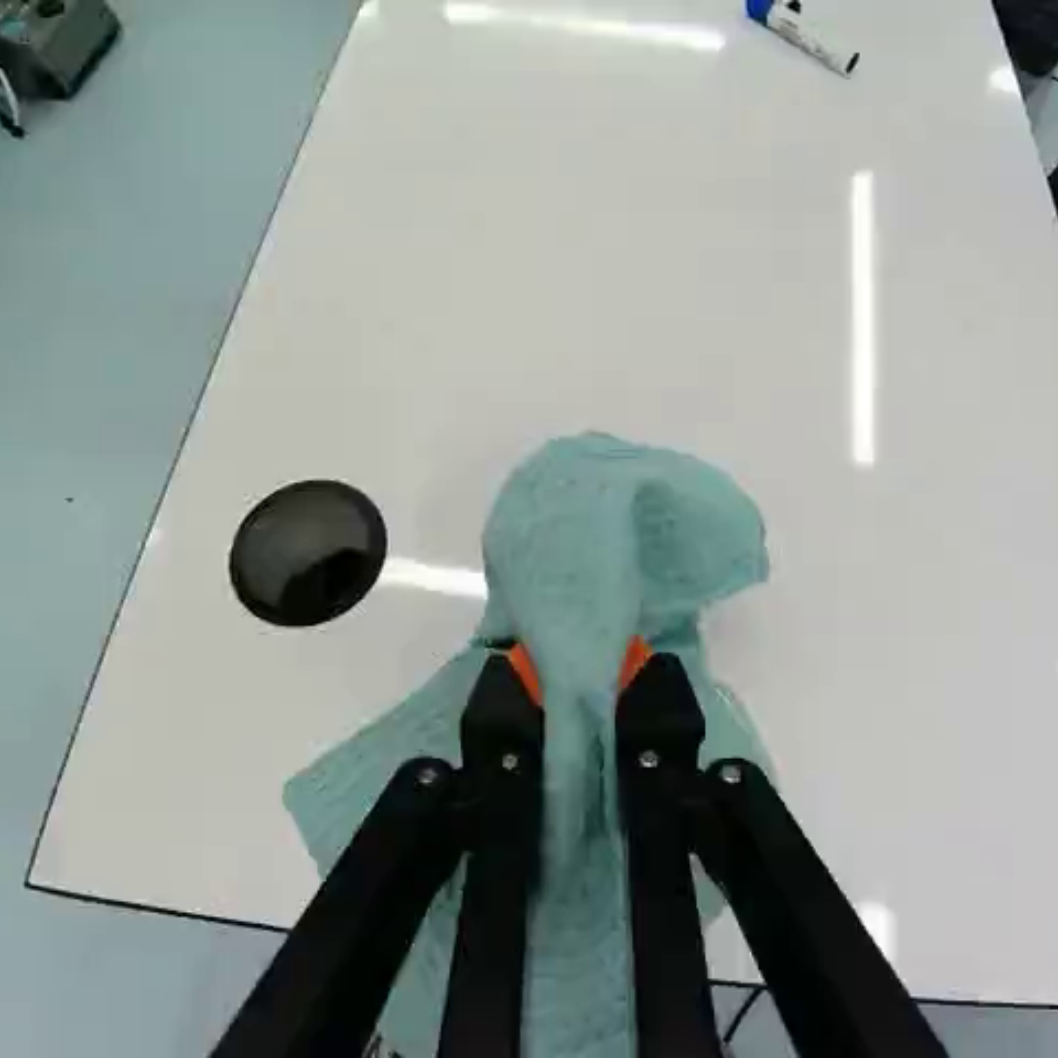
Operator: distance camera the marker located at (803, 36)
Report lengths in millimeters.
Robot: 448 mm
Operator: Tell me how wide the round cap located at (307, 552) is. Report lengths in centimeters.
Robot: 9.1 cm
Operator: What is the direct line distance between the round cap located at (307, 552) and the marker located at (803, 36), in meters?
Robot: 0.591 m
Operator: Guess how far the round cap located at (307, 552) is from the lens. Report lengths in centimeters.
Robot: 30.5 cm
